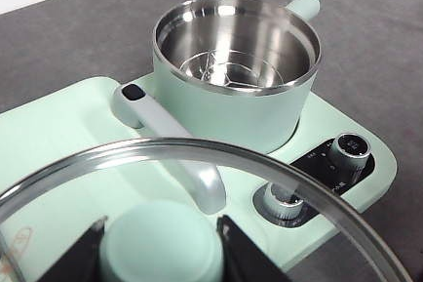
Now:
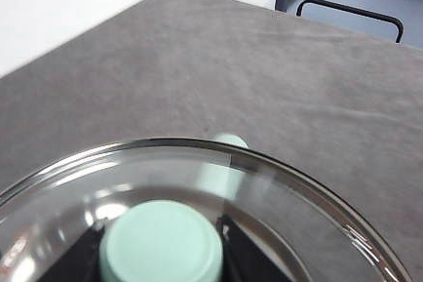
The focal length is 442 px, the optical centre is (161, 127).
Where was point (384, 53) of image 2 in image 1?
out of view
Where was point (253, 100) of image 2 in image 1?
[351, 6]
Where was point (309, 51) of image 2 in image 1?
out of view
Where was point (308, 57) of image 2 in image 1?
out of view
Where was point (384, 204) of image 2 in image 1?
out of view
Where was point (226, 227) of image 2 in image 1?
on the gripper
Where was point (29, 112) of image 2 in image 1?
out of view
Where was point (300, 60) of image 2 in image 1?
out of view
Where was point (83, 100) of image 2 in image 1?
out of view
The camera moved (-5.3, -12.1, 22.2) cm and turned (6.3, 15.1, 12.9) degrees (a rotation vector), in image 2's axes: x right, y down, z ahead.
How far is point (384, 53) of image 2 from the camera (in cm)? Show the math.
Same point in image 1: out of view, so can't triangulate
Depth by eye ~ 68.2 cm
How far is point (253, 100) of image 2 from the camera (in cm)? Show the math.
Same point in image 1: (351, 6)
Lens distortion: small
Without the rotation = (351, 6) rotated by (-6.3, -15.1, -12.9) degrees = (199, 40)
Shift in y = 40 - 100 = -60 px
Pixels from centre = 40 - 127 = -87 px
Depth = (focal length * move down - pixels from centre * move ahead) / shift = (442 * (-12.1) - (-87) * 22.2) / (-60) = (-5348.2 - (-1931.4)) / (-60) = -3416.8 / (-60) = 56.9 cm
